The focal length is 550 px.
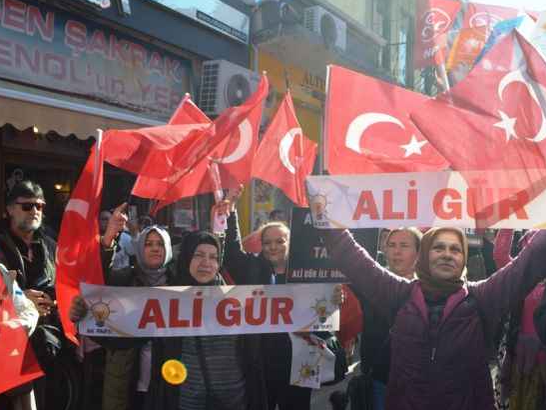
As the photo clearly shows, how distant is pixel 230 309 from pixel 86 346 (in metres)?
1.70

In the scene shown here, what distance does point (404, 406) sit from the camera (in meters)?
2.51

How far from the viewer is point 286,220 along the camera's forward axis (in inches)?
436

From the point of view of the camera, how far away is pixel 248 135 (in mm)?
4085

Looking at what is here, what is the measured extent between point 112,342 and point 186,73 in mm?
7128

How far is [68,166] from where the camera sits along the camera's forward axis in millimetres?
7805

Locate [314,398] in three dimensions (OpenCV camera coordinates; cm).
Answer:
(42, 194, 553)

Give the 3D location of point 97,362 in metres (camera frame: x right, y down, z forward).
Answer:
(-1.41, 1.27, 4.52)

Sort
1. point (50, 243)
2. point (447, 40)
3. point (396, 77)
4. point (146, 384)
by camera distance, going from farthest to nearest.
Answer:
1. point (396, 77)
2. point (447, 40)
3. point (50, 243)
4. point (146, 384)

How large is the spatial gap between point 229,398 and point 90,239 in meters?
1.20

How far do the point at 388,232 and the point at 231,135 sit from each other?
4.32 feet

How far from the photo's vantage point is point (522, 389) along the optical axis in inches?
135

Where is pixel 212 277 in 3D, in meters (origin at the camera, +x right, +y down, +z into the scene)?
(-0.35, 0.42, 3.23)

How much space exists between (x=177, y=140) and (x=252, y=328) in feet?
4.80

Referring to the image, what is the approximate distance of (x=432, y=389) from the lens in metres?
2.44

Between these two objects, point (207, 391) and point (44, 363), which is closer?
point (207, 391)

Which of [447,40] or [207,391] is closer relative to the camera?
[207,391]

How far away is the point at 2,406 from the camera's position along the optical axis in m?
3.33

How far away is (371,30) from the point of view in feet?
52.2

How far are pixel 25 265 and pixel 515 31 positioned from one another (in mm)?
3420

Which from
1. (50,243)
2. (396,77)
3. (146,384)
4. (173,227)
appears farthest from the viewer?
(396,77)

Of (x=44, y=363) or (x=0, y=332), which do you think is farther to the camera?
(x=44, y=363)

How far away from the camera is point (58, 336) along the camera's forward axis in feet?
13.1
